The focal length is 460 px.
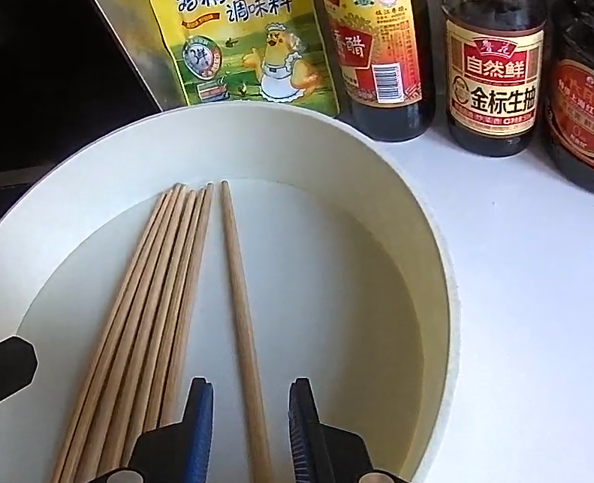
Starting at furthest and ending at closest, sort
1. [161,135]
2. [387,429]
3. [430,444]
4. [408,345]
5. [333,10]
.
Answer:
[161,135], [333,10], [408,345], [387,429], [430,444]

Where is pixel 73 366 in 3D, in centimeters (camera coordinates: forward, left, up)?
(24.8, 13.4, -7.4)

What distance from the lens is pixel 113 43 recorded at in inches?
11.28

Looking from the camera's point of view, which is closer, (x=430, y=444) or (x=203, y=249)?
(x=430, y=444)

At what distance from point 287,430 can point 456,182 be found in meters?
0.192

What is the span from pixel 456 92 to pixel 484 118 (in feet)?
0.081

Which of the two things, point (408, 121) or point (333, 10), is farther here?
point (408, 121)

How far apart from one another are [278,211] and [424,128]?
0.427 ft

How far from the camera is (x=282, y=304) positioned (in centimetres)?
24.1

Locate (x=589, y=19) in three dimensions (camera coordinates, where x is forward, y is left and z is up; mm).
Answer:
(193, -160, 123)

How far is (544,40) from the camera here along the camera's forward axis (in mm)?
234

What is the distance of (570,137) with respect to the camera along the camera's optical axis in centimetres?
25.2

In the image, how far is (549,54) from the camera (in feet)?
0.794

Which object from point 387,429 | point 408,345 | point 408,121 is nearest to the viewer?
point 387,429

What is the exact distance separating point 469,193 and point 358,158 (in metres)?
0.102

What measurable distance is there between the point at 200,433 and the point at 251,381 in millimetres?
126

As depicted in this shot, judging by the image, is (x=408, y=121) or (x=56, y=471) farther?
(x=408, y=121)

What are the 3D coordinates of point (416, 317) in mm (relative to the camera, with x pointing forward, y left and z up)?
(217, -58, -36)

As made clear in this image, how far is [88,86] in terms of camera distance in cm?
32.2

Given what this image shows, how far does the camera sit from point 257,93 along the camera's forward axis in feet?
1.136

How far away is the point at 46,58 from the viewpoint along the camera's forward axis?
0.989 feet

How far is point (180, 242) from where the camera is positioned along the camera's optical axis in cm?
27.8

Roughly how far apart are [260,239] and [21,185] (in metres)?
0.329
